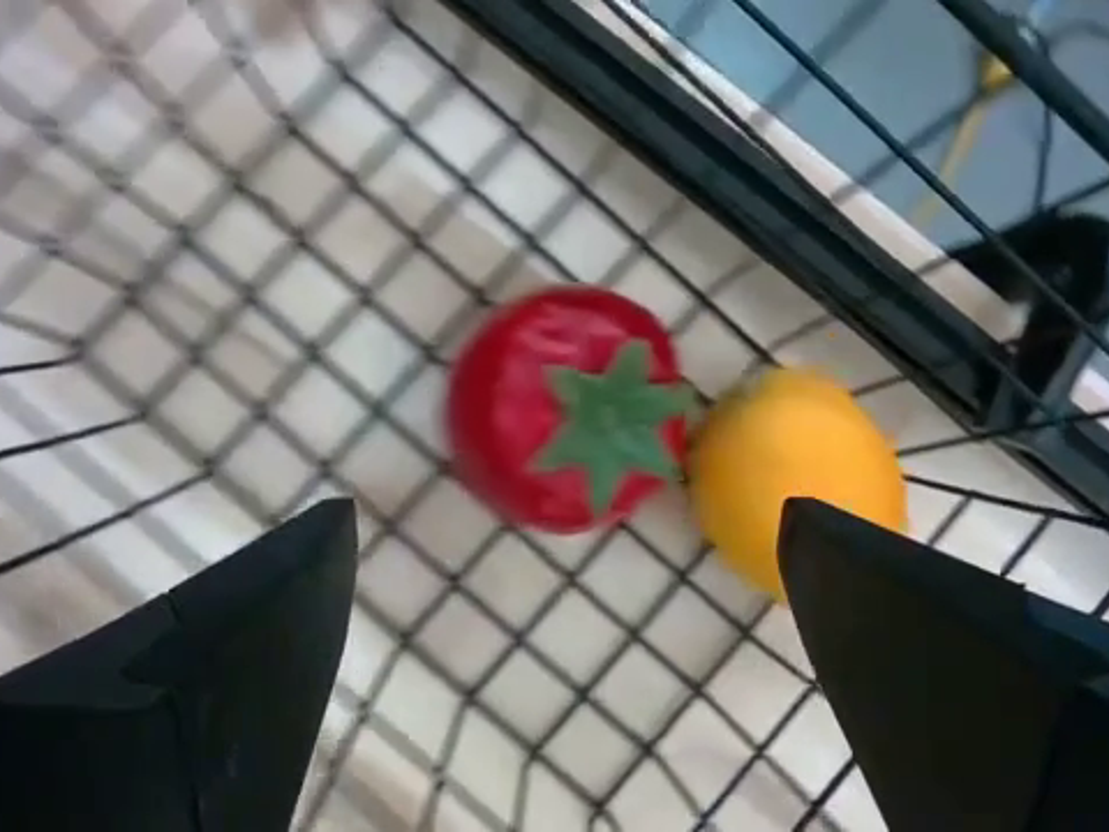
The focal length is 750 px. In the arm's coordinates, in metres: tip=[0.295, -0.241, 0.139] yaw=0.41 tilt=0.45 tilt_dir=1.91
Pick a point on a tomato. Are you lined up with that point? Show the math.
Tomato: at (569, 391)
Spot straight below the gripper: (545, 510)
Error right in the picture: about 0.005 m
Error up in the picture: about 0.029 m
Picture right, in the arm's axes = (cos(yaw), sin(yaw)) = (cos(0.41), sin(0.41)) = (0.917, 0.399)
Picture up, in the arm's axes = (-sin(yaw), cos(yaw)) = (-0.399, 0.917)
Move = error right * picture right + error up * picture up = 0.005 * (0.917, 0.399) + 0.029 * (-0.399, 0.917) = (-0.007, 0.029) m
Goal = tip + move = (0.295, -0.241) + (-0.007, 0.029) = (0.288, -0.212) m
Length of the move = sqrt((-0.007)^2 + 0.029^2) = 0.030 m
Lined up (within 0.02 m)? 0.030 >= 0.02, so no
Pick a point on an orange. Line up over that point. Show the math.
Orange: at (789, 440)
Spot straight below the gripper: (545, 510)
Error right in the picture: about 0.066 m
Error up in the picture: about 0.018 m
Picture right, in the arm's axes = (cos(yaw), sin(yaw)) = (cos(0.41), sin(0.41)) = (0.917, 0.399)
Picture up, in the arm's axes = (-sin(yaw), cos(yaw)) = (-0.399, 0.917)
Move = error right * picture right + error up * picture up = 0.066 * (0.917, 0.399) + 0.018 * (-0.399, 0.917) = (0.053, 0.043) m
Goal = tip + move = (0.295, -0.241) + (0.053, 0.043) = (0.348, -0.198) m
Length of the move = sqrt(0.053^2 + 0.043^2) = 0.068 m
Lined up before the move (within 0.02 m)? 0.068 >= 0.02, so no
